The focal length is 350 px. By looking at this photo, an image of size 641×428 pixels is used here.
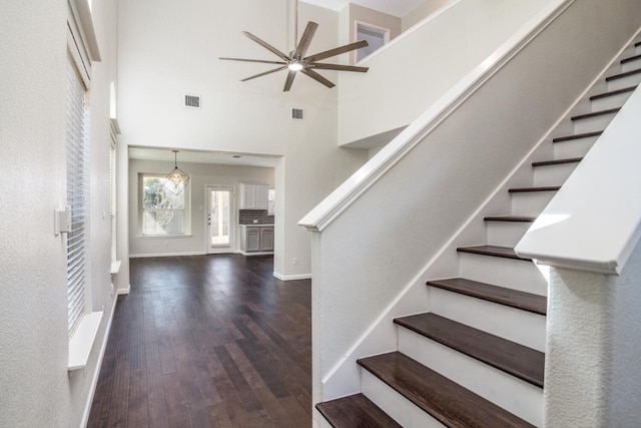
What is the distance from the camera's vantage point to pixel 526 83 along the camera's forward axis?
2.52 m

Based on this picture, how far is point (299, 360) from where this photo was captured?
3064 mm

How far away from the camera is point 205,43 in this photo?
18.4ft

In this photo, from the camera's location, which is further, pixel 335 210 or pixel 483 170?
pixel 483 170

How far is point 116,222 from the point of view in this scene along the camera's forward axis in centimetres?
529

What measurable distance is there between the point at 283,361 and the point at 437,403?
70.6 inches

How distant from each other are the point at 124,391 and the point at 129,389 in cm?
4

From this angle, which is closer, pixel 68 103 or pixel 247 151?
pixel 68 103

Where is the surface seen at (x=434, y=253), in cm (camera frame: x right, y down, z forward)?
(72, 25, 220)

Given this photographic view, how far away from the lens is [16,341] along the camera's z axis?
3.22 feet

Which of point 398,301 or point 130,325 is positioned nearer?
point 398,301

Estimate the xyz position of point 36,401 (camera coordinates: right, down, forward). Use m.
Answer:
(-0.93, 0.61, 1.14)

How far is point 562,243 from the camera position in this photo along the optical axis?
2.95ft

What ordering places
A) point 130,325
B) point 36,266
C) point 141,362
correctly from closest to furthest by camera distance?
point 36,266
point 141,362
point 130,325

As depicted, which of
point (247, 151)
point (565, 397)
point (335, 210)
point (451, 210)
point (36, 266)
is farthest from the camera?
point (247, 151)

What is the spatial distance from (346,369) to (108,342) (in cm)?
277

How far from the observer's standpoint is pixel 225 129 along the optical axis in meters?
5.79

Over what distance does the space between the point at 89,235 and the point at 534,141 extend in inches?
130

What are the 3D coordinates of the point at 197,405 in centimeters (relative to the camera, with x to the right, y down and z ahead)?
(-83, 130, 236)

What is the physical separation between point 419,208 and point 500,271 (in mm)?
575

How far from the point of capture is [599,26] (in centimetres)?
290

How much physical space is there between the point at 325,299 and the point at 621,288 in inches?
50.4

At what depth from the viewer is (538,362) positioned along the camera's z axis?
147cm
